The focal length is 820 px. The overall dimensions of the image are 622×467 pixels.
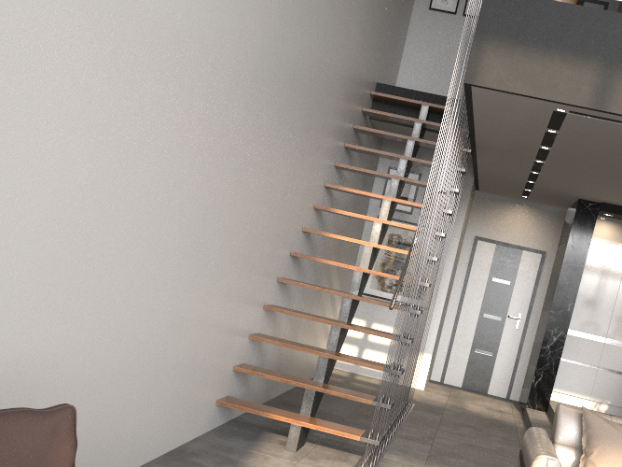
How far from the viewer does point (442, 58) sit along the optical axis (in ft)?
33.2

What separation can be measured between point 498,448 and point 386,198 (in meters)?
2.48

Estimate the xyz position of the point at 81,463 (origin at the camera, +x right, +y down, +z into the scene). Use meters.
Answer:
(-1.08, 1.07, 3.79)

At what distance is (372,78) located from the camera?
28.6 feet

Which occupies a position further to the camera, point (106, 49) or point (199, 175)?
point (199, 175)

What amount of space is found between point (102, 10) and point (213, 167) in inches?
60.3

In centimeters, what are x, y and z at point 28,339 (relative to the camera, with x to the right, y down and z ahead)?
(-107, 41, 317)

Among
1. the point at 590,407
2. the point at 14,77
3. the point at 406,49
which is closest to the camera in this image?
the point at 14,77

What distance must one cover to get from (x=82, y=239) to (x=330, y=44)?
378 centimetres

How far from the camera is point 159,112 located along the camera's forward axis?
12.9 ft

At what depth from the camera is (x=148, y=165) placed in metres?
3.93

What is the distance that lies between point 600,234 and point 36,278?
7933 mm

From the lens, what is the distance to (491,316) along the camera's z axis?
10.9 metres

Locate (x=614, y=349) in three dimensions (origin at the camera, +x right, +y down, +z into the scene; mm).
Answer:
(3665, 1379, 9565)

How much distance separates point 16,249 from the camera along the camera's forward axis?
3001 millimetres

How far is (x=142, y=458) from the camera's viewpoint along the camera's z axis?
451 cm

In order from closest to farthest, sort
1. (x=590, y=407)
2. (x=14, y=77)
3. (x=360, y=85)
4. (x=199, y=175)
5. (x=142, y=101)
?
(x=14, y=77) < (x=142, y=101) < (x=199, y=175) < (x=360, y=85) < (x=590, y=407)

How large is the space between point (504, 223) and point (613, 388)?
105 inches

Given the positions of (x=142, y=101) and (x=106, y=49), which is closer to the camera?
(x=106, y=49)

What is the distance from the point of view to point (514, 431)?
8.24 metres

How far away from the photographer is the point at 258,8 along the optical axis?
4.98 metres

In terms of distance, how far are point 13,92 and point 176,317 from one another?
6.60 feet

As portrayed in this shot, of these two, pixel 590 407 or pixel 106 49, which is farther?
pixel 590 407
